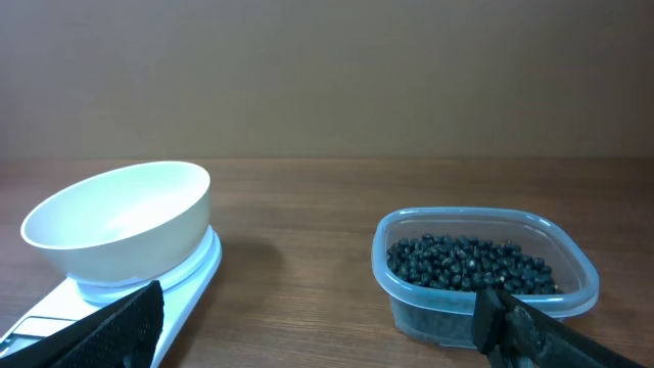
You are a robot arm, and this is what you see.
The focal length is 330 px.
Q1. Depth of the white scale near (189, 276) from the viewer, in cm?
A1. approximately 33.1 cm

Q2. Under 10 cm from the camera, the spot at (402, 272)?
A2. no

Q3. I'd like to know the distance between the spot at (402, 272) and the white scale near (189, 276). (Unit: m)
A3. approximately 0.208 m

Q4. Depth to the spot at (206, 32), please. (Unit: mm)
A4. approximately 555 mm

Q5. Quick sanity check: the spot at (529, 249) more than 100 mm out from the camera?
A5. yes

